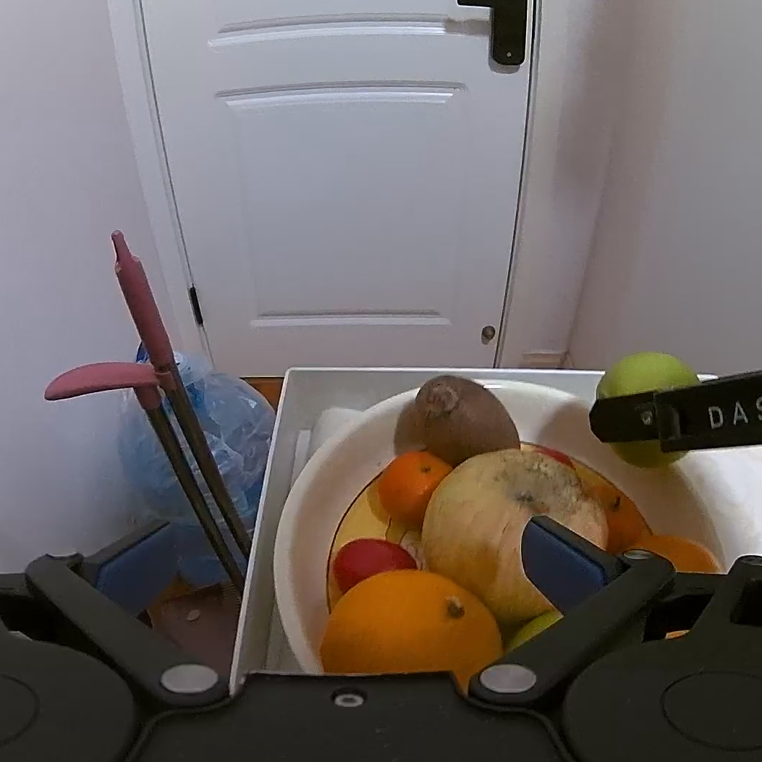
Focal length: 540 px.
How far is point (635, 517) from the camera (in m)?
0.211
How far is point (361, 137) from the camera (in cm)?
98.5
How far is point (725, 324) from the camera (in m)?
0.630
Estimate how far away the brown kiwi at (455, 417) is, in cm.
25.1
